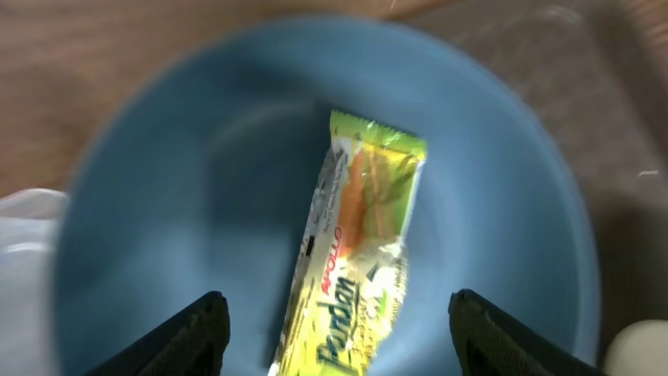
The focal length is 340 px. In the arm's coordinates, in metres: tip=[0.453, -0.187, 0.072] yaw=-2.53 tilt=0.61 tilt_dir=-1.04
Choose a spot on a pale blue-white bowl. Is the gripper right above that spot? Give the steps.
Pale blue-white bowl: at (193, 188)
Spot straight below the gripper: (327, 285)
Gap right in the picture ≈ -0.063 m
Gap up in the picture ≈ 0.042 m
Picture right, in the arm's axes = (cos(yaw), sin(yaw)) = (cos(-2.53), sin(-2.53)) = (-0.819, -0.574)
Picture up, in the arm's axes = (-sin(yaw), cos(yaw)) = (0.574, -0.819)
Move = gap right × picture right + gap up × picture up = -0.063 × (-0.819, -0.574) + 0.042 × (0.574, -0.819) = (0.076, 0.002) m
Target = tip + move = (0.453, -0.187) + (0.076, 0.002) = (0.529, -0.185) m
Length of the move = √(0.076² + 0.002²) = 0.076 m
Lined up (within 0.02 m)? 0.076 ≥ 0.02, so no
